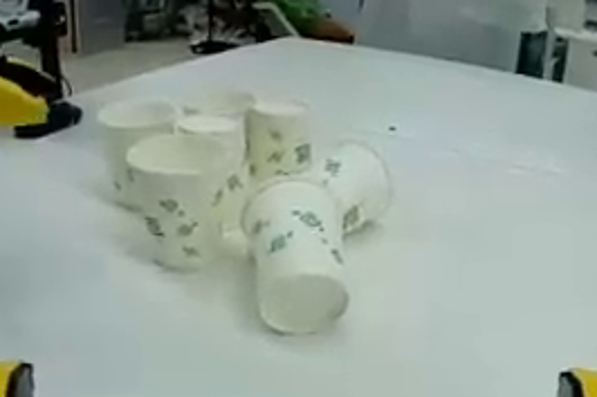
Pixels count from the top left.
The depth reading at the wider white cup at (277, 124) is 413 mm.
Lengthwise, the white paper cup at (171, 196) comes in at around 100 mm.
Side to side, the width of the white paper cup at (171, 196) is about 51 mm.
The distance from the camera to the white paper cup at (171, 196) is 308 mm.
